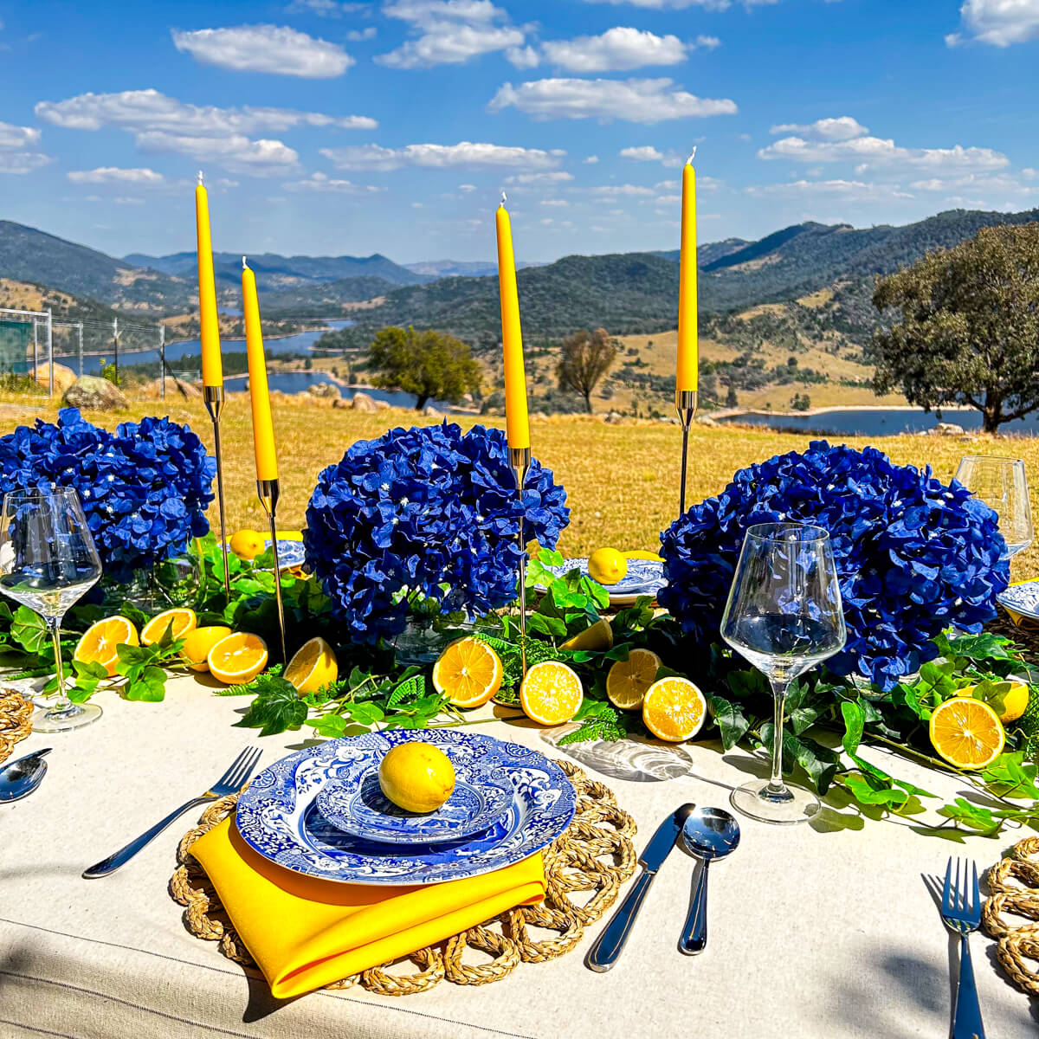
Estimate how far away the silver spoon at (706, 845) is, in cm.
145.6
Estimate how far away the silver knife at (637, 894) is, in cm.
127.6
